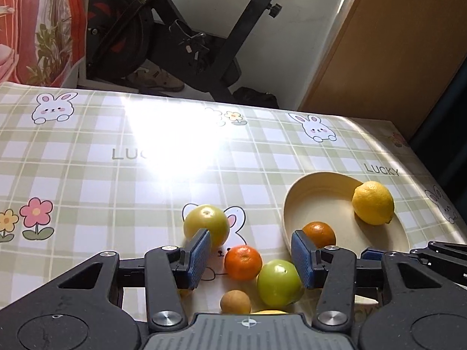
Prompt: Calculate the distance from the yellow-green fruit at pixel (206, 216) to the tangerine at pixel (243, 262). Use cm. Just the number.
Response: 5.5

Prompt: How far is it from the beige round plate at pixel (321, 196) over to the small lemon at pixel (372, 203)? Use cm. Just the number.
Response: 7.2

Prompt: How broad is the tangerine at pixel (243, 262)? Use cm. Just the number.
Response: 3.6

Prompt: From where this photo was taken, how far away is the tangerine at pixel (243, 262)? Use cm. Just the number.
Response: 25.0

